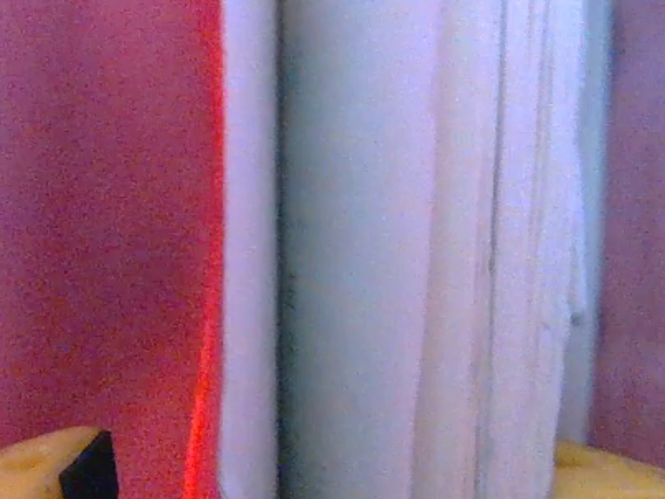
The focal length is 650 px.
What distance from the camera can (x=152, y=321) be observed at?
0.397ft

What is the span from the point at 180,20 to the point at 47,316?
0.06 meters

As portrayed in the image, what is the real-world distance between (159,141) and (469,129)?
0.231ft

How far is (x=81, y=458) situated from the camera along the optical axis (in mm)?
81

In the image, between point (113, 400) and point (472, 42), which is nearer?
point (472, 42)

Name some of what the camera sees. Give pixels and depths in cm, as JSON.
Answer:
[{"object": "white book", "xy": [421, 141], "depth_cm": 6.6}]

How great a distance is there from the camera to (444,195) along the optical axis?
6.5cm

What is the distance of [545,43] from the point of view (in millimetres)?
65

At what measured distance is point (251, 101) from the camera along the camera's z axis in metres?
0.07

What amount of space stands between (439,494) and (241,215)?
3.6 centimetres

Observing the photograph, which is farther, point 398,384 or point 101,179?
point 101,179

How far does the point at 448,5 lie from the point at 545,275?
1.13 inches

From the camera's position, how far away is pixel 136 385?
0.12 m

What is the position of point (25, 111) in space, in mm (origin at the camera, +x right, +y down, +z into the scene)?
(-56, -25, 114)

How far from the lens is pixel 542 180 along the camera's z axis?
0.219ft

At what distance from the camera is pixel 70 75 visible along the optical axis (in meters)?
0.12

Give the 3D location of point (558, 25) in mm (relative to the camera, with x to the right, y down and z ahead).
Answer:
(23, -23, 65)
